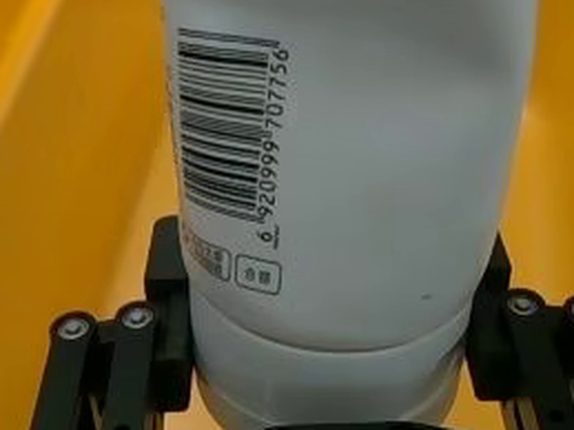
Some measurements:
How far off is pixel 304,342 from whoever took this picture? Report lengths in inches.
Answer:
Around 5.3 inches
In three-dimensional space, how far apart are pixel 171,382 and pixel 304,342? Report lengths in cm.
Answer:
Around 2.7 centimetres
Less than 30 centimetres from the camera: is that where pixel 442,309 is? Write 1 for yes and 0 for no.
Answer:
1
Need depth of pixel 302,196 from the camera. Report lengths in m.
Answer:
Around 0.117 metres
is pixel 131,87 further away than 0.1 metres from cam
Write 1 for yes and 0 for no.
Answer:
1
